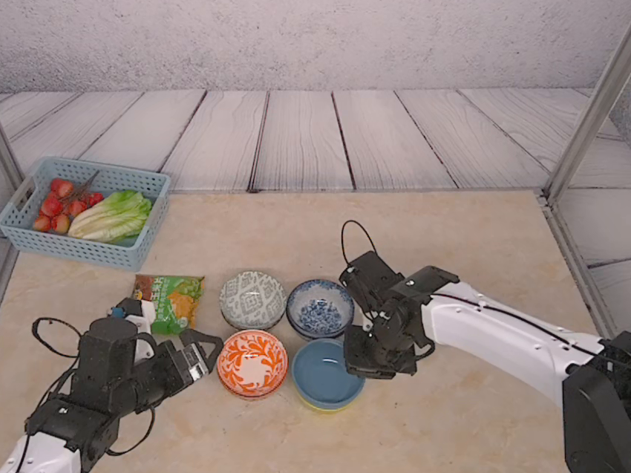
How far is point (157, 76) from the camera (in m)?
1.059
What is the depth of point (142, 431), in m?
0.711
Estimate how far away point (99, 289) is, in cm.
108.3
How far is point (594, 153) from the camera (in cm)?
114.8
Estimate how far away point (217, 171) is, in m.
1.235
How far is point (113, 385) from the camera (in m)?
0.641
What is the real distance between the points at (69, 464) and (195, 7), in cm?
73.9
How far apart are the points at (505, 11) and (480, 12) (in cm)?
4.1
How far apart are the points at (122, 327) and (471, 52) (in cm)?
78.7
